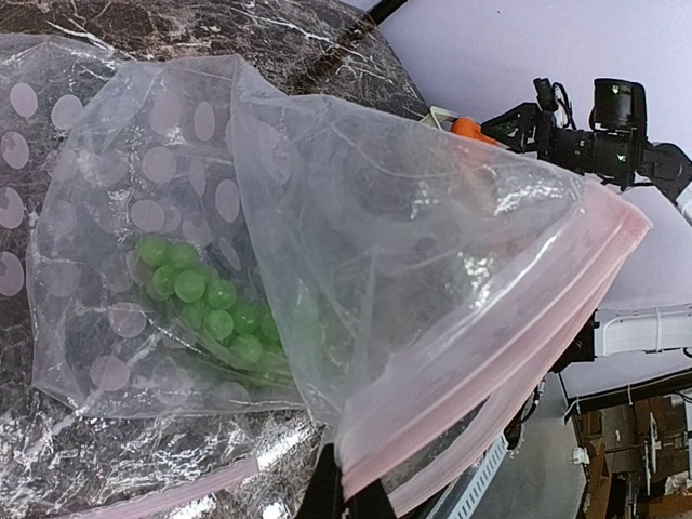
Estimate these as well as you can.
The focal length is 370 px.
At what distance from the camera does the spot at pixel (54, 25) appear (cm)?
22.2 centimeters
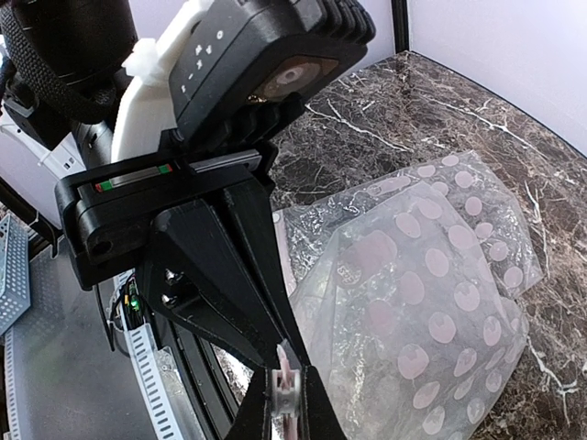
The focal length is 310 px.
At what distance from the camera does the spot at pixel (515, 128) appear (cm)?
46.6 centimeters
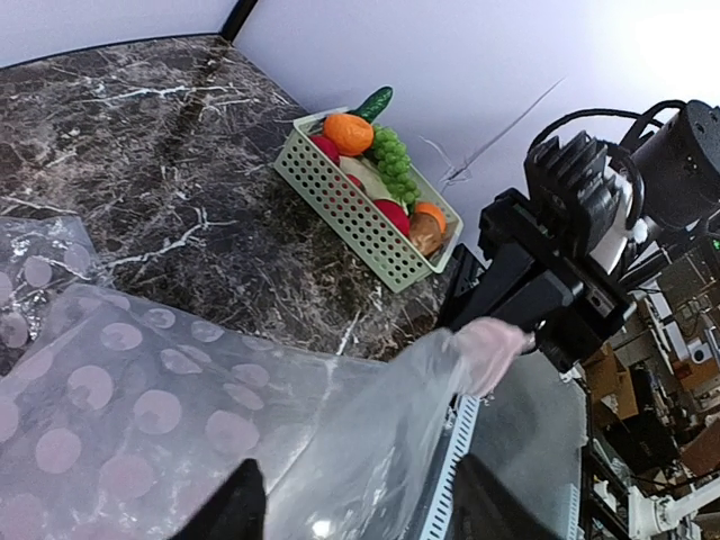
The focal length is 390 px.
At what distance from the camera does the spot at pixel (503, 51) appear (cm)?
59.0 centimeters
